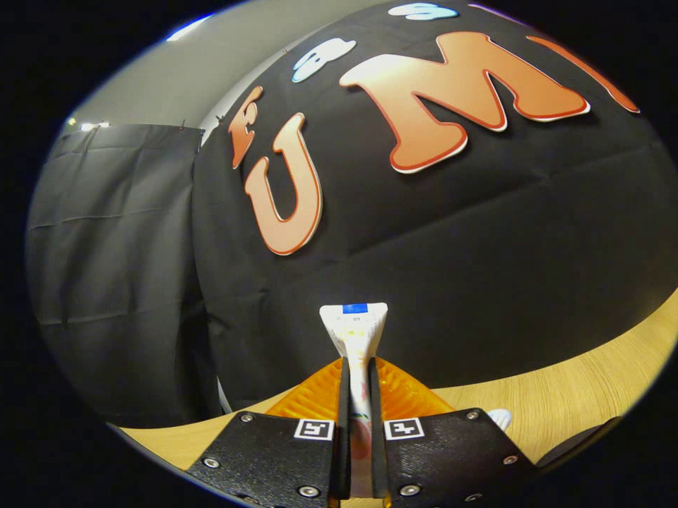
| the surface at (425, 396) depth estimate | 8 cm |
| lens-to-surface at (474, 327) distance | 23 cm |
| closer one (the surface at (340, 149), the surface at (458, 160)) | the surface at (458, 160) |
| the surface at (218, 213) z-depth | 63 cm |
